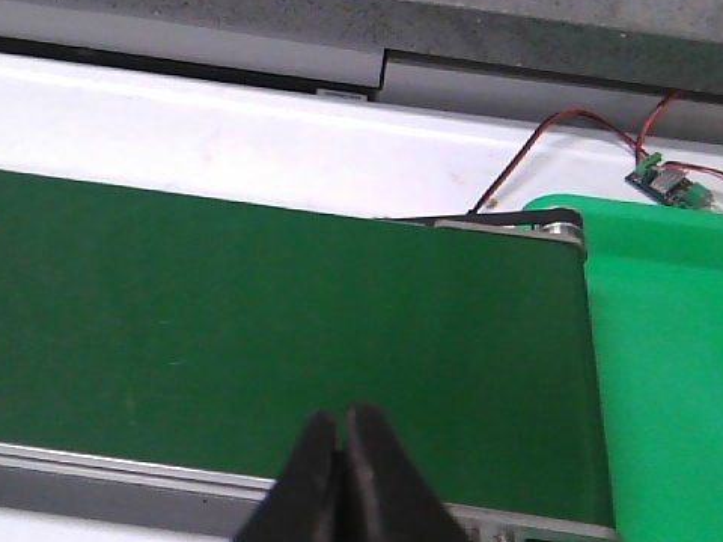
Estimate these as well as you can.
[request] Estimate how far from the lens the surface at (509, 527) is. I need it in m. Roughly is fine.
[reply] Estimated at 0.29 metres.
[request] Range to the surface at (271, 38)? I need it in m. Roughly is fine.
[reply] I'd say 0.52 metres.
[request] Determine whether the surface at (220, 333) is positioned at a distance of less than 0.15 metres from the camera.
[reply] no
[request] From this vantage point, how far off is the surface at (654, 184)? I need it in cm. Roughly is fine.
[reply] Estimated at 51 centimetres.
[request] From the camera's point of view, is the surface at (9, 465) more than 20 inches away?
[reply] no
